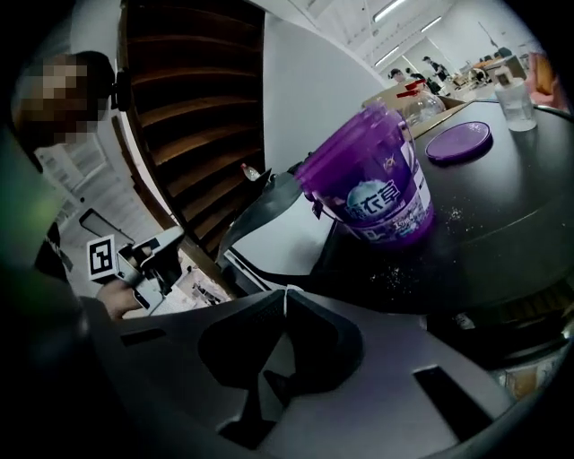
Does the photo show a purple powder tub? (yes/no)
Yes.
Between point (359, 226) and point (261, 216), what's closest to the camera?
Point (359, 226).
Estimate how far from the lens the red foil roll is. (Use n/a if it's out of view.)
n/a
